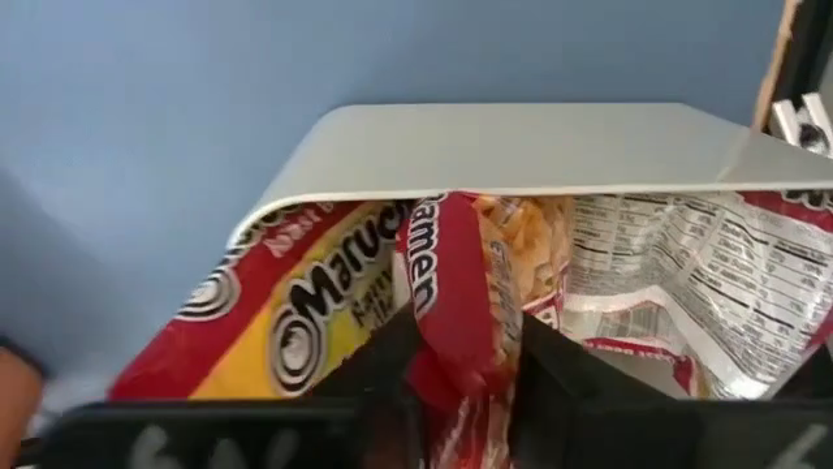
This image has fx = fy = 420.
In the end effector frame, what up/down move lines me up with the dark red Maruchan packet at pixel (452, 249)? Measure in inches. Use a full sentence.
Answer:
In the eye-in-hand camera, the up/down gap between the gripper's aim and the dark red Maruchan packet at pixel (452, 249) is 1.0 in up.
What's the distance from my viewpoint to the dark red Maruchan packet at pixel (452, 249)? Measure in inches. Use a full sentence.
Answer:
The estimated depth of the dark red Maruchan packet at pixel (452, 249) from the camera is 3.2 in.
